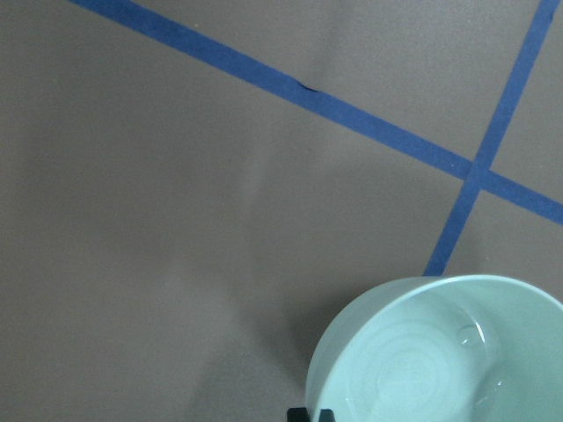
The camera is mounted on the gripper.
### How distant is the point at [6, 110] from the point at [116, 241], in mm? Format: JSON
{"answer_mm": 67}

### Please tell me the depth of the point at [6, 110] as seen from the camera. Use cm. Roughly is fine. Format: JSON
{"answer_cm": 16}

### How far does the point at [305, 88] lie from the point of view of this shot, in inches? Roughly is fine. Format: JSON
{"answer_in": 7}

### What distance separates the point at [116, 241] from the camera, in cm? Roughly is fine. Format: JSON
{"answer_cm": 18}

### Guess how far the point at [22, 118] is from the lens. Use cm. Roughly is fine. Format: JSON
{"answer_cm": 16}

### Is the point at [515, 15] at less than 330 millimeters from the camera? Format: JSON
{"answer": true}

